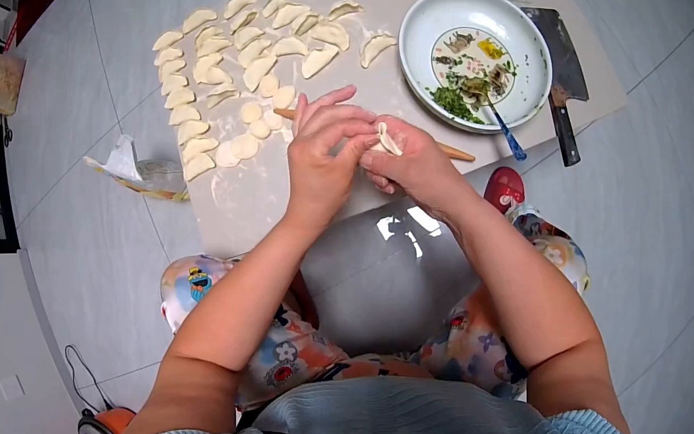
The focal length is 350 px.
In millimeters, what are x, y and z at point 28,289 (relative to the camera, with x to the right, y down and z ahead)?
(-1328, 343, 975)

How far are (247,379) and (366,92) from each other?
18.26 inches

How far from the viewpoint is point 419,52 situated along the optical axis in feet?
1.605

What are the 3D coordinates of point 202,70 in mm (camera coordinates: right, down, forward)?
(-255, -265, 543)

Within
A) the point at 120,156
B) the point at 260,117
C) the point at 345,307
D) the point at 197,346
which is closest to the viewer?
the point at 197,346

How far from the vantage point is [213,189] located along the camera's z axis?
54.5cm

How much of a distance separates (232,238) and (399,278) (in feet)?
1.554

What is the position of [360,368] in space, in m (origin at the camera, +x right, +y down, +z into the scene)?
(0.026, 0.216, 0.462)

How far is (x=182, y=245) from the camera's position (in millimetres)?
940

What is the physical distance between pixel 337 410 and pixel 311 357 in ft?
0.671

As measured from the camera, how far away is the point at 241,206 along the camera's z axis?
0.547m

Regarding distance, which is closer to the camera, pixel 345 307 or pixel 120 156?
pixel 120 156

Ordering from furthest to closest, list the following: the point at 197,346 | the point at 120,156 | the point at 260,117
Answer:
the point at 120,156
the point at 260,117
the point at 197,346

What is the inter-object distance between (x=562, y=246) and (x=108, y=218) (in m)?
1.216

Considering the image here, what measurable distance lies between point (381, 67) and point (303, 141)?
0.279 m

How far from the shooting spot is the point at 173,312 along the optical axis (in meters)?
0.380

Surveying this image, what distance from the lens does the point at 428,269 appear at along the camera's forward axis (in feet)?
2.817

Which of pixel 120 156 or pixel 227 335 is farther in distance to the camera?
pixel 120 156

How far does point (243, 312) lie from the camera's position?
1.079 ft

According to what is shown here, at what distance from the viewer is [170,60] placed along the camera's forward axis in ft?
1.824

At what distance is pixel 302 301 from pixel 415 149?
1.788 feet

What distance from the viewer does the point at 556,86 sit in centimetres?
47.5

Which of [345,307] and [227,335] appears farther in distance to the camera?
[345,307]
